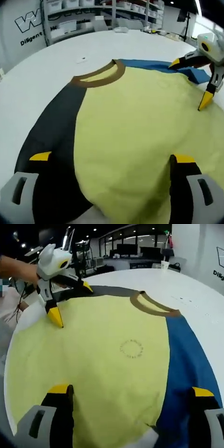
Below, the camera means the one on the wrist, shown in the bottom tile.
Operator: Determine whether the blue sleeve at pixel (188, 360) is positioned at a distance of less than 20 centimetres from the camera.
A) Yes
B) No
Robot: A
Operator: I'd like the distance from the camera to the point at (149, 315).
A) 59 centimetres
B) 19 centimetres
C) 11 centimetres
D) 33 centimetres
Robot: B
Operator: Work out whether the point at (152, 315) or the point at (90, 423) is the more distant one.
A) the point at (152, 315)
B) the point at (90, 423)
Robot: A
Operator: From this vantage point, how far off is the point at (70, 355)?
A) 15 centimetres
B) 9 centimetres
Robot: A
